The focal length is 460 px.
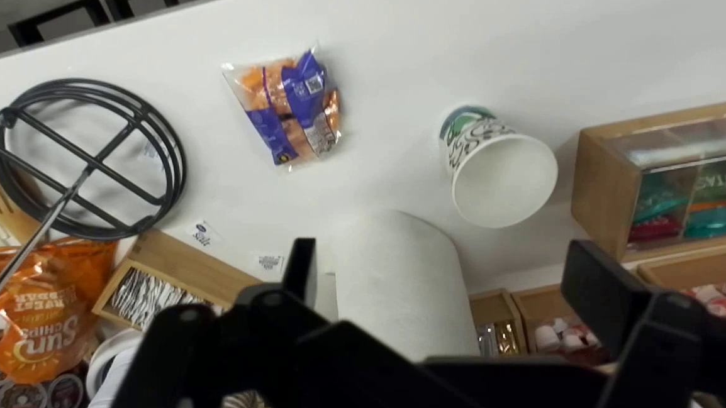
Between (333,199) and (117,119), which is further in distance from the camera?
(333,199)

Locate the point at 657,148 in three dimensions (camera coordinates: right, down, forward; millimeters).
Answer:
(282, -53, 452)

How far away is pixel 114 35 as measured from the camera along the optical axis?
0.397 m

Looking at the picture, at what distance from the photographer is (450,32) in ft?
1.391

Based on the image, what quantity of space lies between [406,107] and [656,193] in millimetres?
252

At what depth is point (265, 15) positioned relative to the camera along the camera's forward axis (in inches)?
15.75

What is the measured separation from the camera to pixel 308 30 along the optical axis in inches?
16.14

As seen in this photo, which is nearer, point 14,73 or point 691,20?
point 14,73

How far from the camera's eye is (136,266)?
45.6 cm

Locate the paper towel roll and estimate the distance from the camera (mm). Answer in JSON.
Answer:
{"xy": [395, 280], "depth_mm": 438}

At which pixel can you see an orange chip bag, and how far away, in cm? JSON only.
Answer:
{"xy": [40, 318], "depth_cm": 45.4}

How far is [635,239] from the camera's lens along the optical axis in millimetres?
472

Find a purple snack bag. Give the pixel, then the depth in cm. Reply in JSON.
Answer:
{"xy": [298, 104], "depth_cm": 41.2}

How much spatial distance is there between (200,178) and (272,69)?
145 millimetres

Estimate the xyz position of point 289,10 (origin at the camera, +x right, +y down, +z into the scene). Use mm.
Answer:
(-63, -167, 399)

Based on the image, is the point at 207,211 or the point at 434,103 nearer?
the point at 434,103

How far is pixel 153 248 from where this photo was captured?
19.08 inches

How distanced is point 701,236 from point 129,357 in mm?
647

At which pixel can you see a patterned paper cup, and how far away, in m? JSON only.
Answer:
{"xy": [503, 176], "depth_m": 0.411}

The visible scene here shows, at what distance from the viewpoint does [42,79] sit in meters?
0.410

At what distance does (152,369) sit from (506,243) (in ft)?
1.737

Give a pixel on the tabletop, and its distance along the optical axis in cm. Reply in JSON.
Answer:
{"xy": [398, 65], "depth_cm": 43.6}
